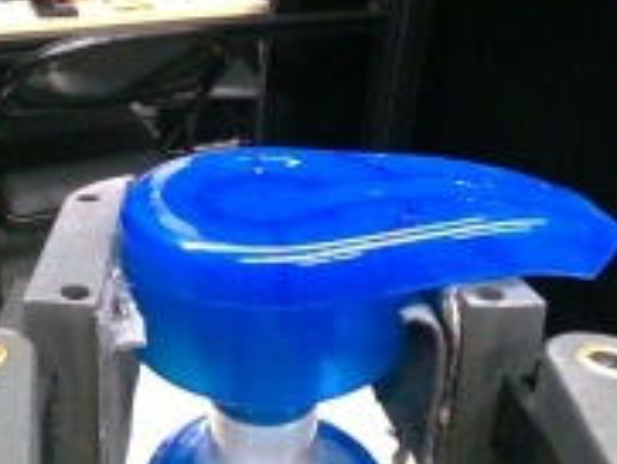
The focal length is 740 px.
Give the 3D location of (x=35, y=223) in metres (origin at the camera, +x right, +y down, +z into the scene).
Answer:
(-0.495, -0.015, 1.288)

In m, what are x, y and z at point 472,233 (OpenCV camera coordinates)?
(0.018, 0.000, 0.086)

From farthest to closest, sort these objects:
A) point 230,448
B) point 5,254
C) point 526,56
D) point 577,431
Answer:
point 5,254 > point 526,56 > point 230,448 > point 577,431

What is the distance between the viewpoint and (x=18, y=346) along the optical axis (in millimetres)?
70

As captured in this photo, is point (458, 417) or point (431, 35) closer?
point (458, 417)

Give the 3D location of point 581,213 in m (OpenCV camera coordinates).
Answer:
(0.031, -0.002, 0.092)

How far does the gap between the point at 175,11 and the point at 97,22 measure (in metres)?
0.16

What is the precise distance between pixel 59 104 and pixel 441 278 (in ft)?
4.18

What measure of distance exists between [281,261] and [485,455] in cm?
3.3

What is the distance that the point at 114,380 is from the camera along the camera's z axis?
7.8 centimetres

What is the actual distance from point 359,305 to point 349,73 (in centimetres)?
154.1

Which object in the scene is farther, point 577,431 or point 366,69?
point 366,69

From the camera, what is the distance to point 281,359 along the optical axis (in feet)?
0.27

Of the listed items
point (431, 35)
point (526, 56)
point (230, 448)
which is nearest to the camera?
point (230, 448)

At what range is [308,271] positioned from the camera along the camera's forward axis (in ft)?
0.26

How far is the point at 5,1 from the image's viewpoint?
4.331 feet

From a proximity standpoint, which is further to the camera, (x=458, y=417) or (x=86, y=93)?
(x=86, y=93)

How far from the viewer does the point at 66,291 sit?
0.08 metres

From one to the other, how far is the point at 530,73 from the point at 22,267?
1.27 metres

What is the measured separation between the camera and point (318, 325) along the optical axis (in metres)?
0.08

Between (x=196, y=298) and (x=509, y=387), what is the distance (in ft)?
0.12

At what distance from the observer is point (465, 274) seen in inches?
3.41

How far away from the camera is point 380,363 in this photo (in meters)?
0.09
